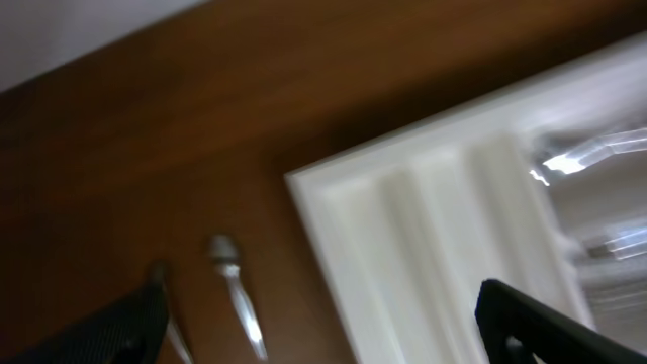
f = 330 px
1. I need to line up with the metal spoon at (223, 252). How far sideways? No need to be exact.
11 cm to the left
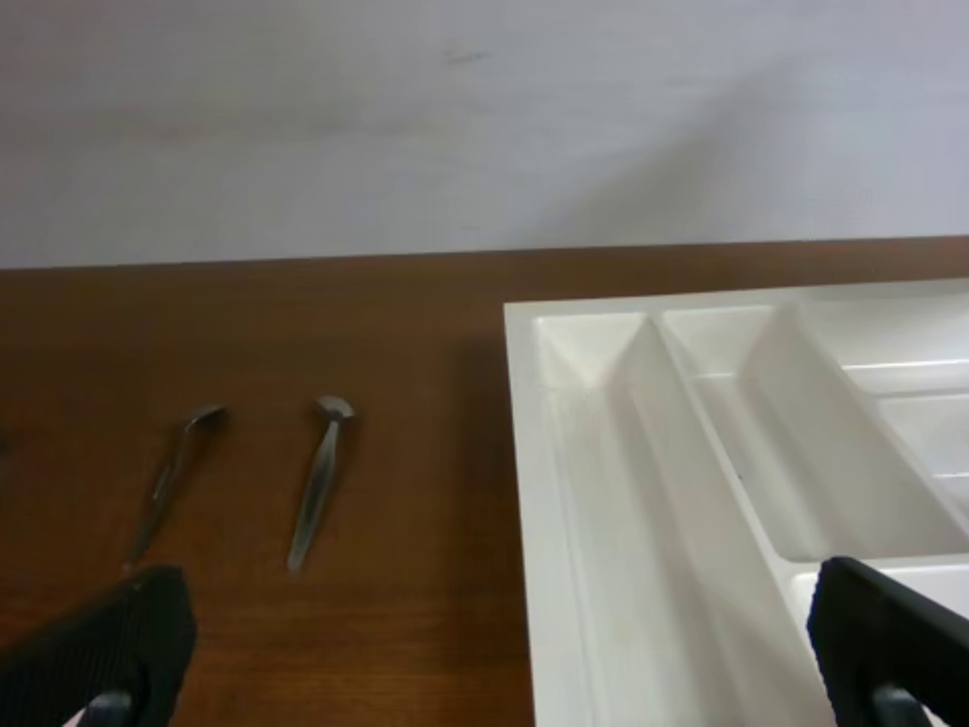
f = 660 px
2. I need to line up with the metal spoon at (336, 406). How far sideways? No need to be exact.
11 cm to the left
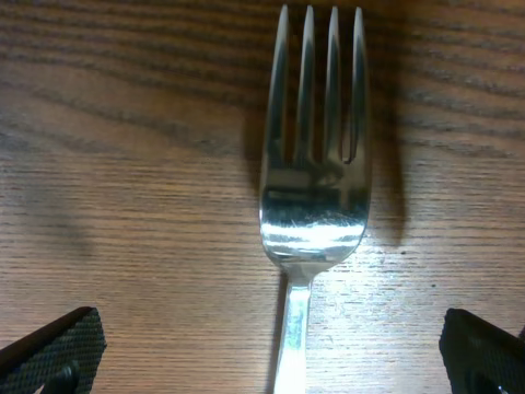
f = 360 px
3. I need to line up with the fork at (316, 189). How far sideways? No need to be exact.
1 cm to the right
